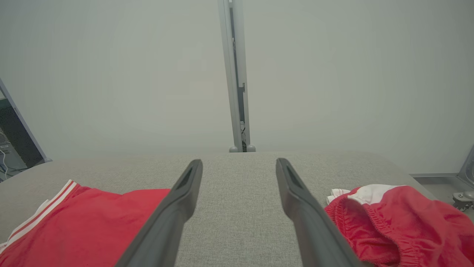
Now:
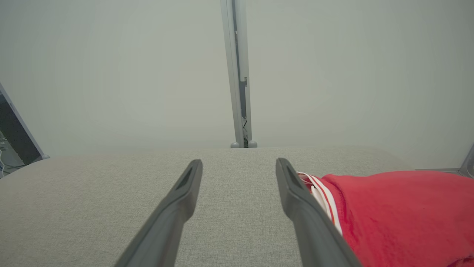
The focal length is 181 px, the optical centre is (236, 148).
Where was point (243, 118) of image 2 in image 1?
[242, 122]
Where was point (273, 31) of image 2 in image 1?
[270, 38]
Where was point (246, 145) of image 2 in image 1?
[244, 149]
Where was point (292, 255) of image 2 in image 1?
[281, 257]
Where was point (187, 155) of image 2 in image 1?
[184, 159]
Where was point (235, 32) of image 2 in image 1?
[233, 39]
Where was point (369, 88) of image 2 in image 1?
[366, 94]
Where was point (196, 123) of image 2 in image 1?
[196, 127]
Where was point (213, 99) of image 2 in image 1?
[211, 105]
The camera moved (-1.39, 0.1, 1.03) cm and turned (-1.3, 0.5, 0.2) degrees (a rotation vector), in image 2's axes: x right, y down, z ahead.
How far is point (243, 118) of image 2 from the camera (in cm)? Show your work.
In image 1: (242, 122)
Lens distortion: small
With the camera's turn undone = (242, 122) rotated by (1.3, -0.5, -0.2) degrees = (240, 118)
Shift in x = 240 − 243 = -3 px, too small to triangulate
Depth ≈ 75.0 cm
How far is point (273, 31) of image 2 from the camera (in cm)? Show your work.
In image 1: (270, 38)
Lens distortion: small
With the camera's turn undone = (270, 38) rotated by (1.3, -0.5, -0.2) degrees = (268, 32)
Shift in x = 268 − 273 = -5 px, too small to triangulate
Depth ≈ 60.3 cm
